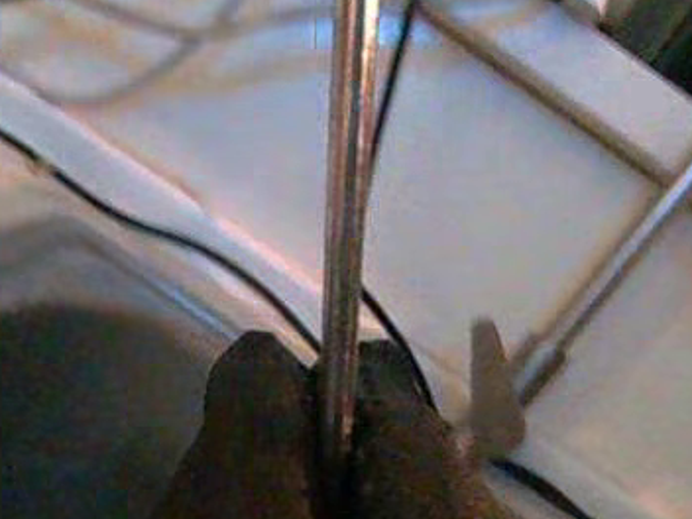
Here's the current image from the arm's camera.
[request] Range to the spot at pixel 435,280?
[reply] ~49.4 centimetres
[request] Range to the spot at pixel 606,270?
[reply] ~44.1 centimetres
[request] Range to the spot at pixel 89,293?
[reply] ~35.6 centimetres
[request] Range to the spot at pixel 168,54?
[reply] ~46.3 centimetres
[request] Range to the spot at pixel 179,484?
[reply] ~6.8 centimetres
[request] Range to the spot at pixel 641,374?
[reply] ~51.3 centimetres
